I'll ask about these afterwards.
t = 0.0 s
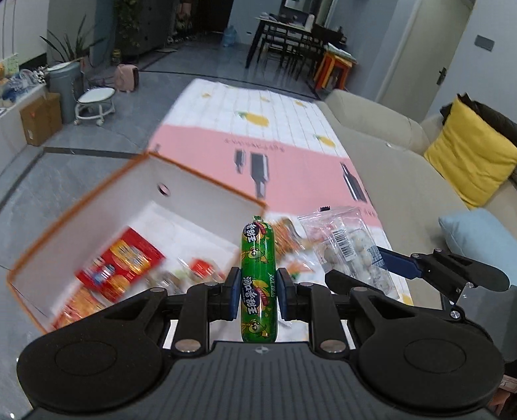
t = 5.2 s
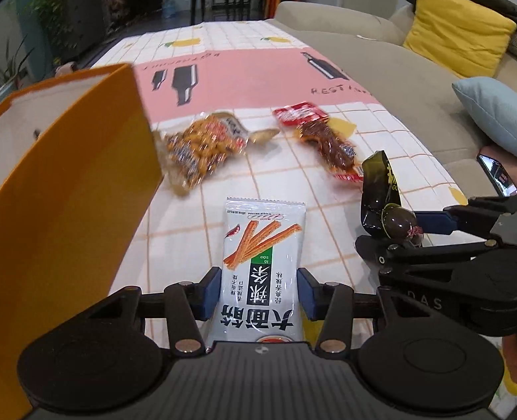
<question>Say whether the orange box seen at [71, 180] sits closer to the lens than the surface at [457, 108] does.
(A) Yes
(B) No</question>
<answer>(A) Yes</answer>
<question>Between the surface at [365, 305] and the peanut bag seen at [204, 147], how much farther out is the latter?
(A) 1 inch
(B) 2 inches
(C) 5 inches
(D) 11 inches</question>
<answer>(C) 5 inches</answer>
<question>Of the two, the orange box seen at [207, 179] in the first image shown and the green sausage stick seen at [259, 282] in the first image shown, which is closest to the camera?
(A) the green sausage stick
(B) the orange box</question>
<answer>(A) the green sausage stick</answer>
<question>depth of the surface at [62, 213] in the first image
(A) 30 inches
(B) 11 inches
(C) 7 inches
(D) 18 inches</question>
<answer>(A) 30 inches</answer>
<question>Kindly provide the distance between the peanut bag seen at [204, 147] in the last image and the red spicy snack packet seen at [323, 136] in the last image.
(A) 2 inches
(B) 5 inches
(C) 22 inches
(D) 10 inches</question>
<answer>(B) 5 inches</answer>
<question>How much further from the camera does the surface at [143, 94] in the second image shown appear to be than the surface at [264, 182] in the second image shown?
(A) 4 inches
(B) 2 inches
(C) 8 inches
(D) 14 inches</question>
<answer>(A) 4 inches</answer>
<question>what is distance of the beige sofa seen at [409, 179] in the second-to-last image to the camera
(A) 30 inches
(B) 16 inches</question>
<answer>(A) 30 inches</answer>
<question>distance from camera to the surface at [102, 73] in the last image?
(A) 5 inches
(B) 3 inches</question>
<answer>(A) 5 inches</answer>
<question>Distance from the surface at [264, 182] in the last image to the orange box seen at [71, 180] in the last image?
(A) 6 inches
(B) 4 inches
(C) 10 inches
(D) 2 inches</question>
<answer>(A) 6 inches</answer>
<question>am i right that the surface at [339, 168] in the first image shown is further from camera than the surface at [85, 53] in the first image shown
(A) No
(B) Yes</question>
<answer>(A) No</answer>
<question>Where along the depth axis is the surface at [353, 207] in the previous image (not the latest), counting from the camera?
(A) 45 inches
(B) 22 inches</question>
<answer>(B) 22 inches</answer>
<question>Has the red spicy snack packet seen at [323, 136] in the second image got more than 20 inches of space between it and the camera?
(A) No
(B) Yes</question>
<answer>(A) No</answer>
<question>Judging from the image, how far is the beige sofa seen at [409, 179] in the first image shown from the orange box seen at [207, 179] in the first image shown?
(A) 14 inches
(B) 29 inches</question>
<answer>(B) 29 inches</answer>
